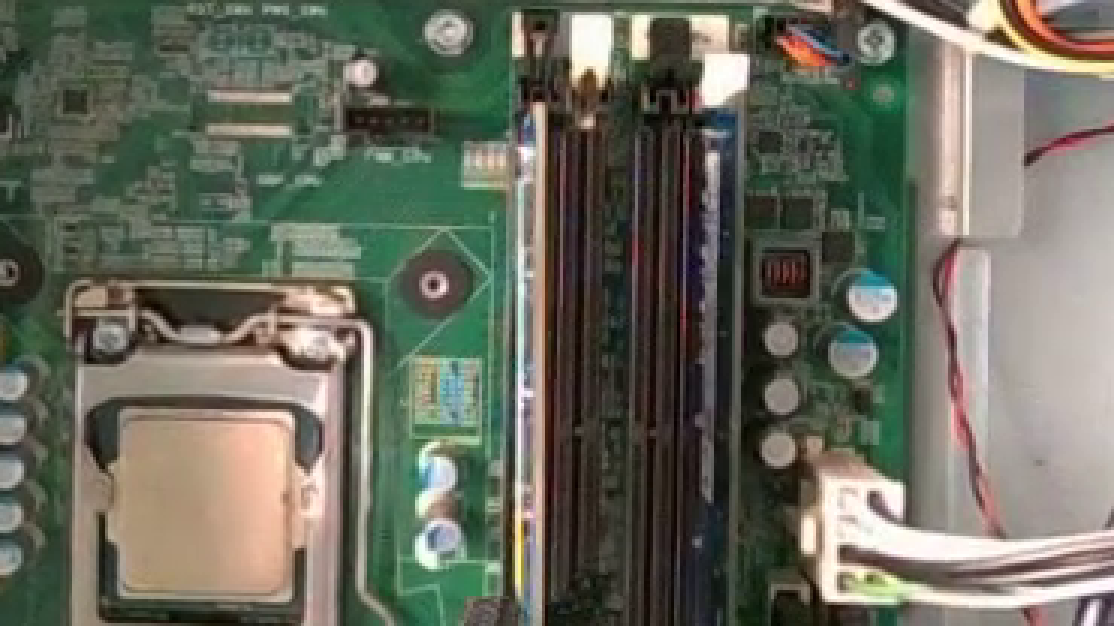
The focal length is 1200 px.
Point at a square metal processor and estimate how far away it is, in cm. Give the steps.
Pixel: (200, 525)
Opposite edges: (201, 413), (201, 600)
Apparent size = 600 - 413 = 187 px
True size ≈ 3.1 cm
Distance = focal length · true size / apparent size = 1200 · 3.1 / 187 = 19.9 cm
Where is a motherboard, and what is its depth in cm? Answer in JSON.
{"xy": [85, 374], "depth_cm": 20.4}
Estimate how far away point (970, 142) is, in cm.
20.8
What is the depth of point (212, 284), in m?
0.206
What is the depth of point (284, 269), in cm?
20.7
